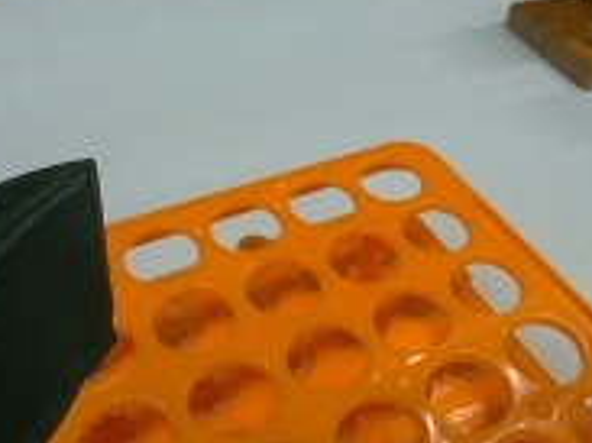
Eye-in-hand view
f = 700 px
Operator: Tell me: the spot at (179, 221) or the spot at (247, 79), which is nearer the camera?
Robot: spot at (179, 221)
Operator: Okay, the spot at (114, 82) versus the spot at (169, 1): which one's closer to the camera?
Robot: spot at (114, 82)
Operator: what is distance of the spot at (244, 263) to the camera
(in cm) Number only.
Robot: 17.8
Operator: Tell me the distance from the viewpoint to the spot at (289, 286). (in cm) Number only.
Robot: 18.0
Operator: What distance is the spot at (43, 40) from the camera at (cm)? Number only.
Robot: 34.6
